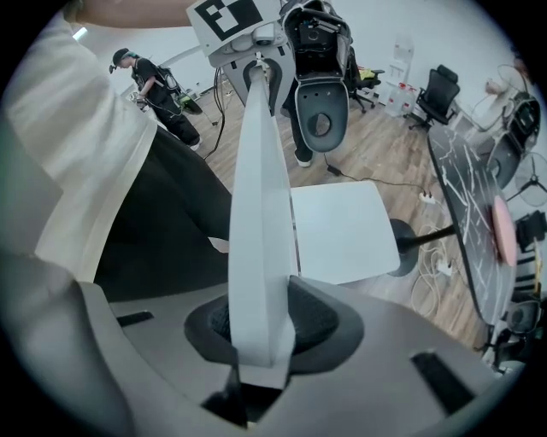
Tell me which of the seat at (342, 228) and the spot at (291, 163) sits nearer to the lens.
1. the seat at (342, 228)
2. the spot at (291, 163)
1
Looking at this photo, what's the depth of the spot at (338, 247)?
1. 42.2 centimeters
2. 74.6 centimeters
1
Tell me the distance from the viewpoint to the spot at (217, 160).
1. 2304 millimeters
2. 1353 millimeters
2
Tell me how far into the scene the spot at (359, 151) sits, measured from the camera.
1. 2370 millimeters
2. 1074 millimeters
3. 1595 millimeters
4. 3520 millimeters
2
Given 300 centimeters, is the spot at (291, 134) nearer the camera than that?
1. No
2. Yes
2
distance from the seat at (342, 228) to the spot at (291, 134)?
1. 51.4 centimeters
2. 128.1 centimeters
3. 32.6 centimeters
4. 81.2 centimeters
2
